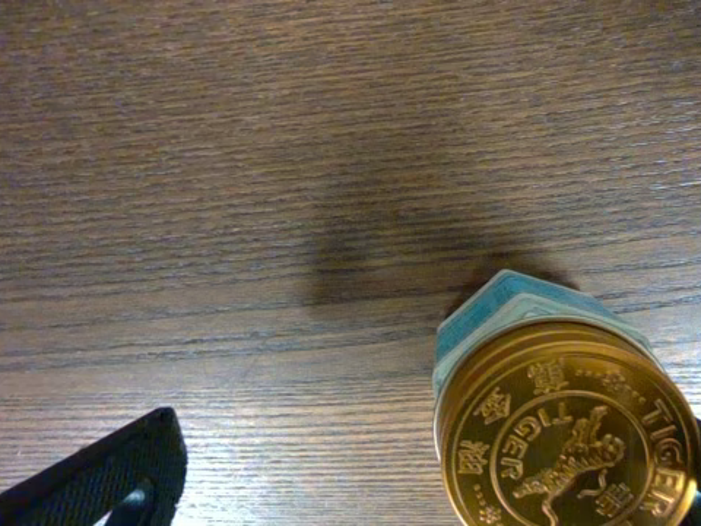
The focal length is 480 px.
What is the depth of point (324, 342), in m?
0.127
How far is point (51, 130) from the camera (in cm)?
12.6
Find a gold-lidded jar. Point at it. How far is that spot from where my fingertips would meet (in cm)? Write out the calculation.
Where the fingertips would meet: pixel (413, 432), depth ≈ 9.5 cm
Gold-lidded jar: pixel (567, 430), depth ≈ 7.5 cm
Forward = object depth - fingertip depth = 7.5 - 9.5 = -2.0 cm
Right of the fingertips ≈ 2.5 cm
Down from the fingertips ≈ -0.7 cm
Total distance = √(forward² + right² + down²) = √((-2.0)² + 2.5² + (-0.7)²) = 3.3 cm
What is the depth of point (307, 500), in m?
0.133
